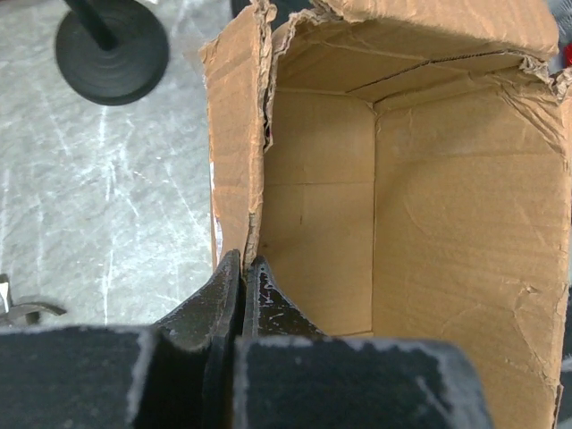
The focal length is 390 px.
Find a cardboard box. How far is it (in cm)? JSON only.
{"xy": [391, 111], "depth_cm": 26.9}
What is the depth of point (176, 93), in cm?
39.1
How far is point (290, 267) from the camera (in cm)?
27.5
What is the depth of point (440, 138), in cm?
23.5
